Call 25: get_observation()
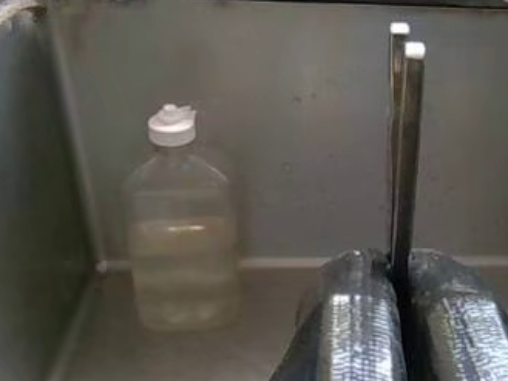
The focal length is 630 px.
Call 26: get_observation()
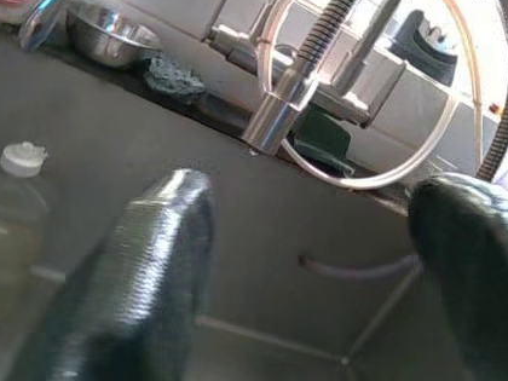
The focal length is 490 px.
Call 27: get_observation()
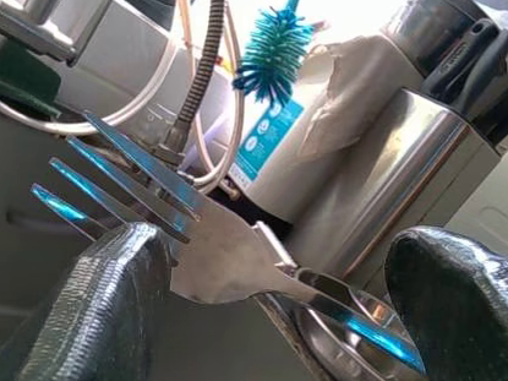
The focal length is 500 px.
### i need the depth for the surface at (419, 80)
about 56.5cm

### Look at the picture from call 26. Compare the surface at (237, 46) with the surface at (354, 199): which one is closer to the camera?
the surface at (237, 46)

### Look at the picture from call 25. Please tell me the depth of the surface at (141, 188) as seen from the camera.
about 42.1cm

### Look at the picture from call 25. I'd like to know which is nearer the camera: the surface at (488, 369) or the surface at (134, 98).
the surface at (488, 369)

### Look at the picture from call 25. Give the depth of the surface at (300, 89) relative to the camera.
about 45.7cm

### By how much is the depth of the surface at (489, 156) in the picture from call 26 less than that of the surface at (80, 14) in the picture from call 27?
7.5cm

